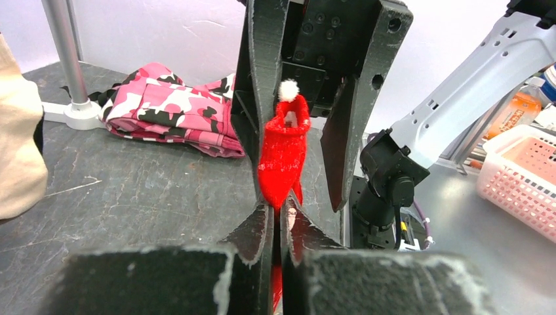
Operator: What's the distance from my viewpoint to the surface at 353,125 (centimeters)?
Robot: 16.9
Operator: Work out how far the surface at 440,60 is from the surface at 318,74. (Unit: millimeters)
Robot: 550
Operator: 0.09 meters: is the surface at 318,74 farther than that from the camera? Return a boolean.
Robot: True
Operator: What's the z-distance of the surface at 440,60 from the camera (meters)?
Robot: 0.611
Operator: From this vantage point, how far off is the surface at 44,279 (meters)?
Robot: 0.297
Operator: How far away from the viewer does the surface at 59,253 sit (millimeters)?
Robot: 322
